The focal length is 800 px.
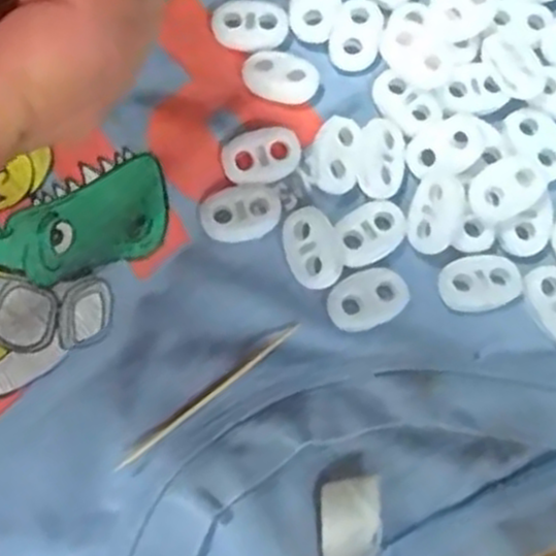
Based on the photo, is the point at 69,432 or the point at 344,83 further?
the point at 344,83

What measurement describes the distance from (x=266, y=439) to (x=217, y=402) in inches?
0.64

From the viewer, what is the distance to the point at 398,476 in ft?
0.698

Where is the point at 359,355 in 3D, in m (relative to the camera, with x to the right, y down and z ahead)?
(0.022, 0.021, 0.217)

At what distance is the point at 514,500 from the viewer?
0.695 feet

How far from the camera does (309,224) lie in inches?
8.53

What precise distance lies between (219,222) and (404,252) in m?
0.053

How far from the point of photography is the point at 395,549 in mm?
210

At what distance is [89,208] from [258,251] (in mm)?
48

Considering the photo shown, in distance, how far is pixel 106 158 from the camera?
0.737ft

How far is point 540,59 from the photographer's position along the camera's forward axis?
228 mm

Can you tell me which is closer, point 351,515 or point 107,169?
point 351,515

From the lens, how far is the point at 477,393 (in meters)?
0.216

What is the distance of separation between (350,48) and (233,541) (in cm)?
13.8

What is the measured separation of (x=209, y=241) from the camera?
223mm

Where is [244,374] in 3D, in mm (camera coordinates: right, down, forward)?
(-9, 25, 213)

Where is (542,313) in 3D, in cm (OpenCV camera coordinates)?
(7.1, 0.9, 21.8)

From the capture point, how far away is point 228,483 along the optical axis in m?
0.203

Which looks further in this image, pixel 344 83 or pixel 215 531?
pixel 344 83

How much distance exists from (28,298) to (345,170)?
0.307ft
